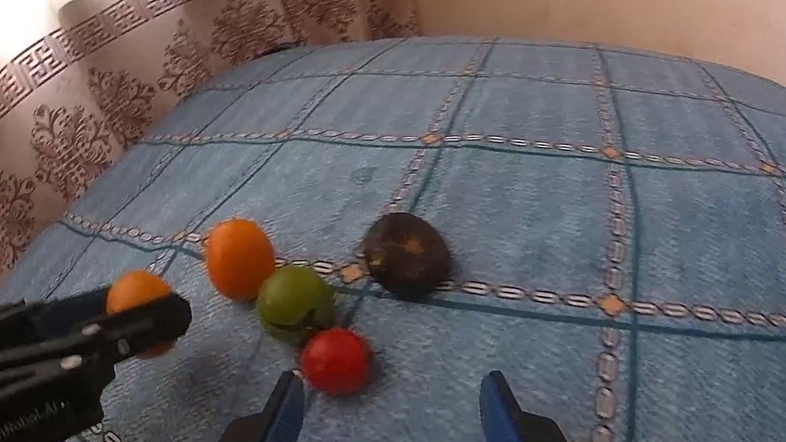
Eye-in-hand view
Suppose the arm on whichever side of the frame is closer handles the held orange located at [136, 290]. Is that the right-side arm? no
If the held orange located at [136, 290] gets towed away from the middle of the image, which side goes last, right or left? right
